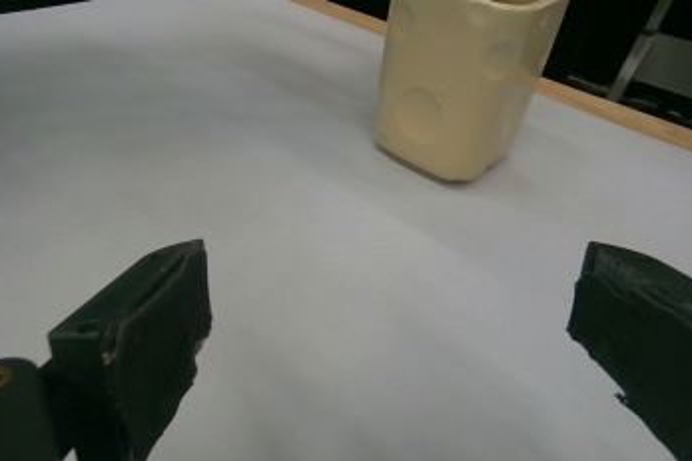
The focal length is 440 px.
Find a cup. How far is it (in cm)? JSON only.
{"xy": [463, 84], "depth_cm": 23.3}
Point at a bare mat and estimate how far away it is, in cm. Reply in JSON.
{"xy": [226, 150], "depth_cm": 29.2}
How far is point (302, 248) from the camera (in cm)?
23.1
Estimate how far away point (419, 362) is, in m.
0.19
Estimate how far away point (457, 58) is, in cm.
22.7
